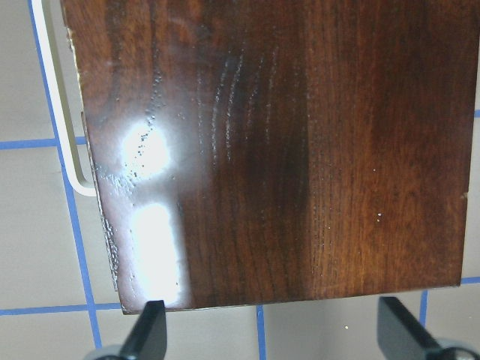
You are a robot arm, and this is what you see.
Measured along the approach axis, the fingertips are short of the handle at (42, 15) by 11.8 cm.
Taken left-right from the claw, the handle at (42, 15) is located 16.3 cm left.
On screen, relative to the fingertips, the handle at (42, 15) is higher.
